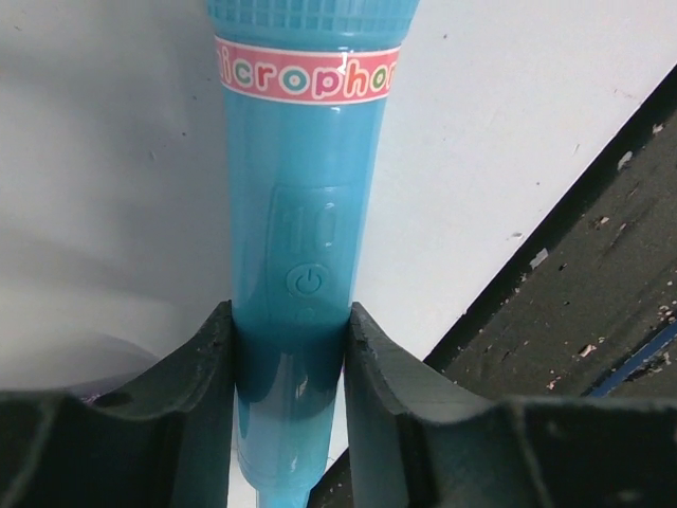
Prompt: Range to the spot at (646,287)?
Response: 16.0 centimeters.

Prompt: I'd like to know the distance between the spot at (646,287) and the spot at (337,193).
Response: 12.3 centimeters.

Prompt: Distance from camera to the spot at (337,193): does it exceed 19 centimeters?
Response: Nope.

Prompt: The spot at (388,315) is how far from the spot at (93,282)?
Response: 10.1 centimeters.

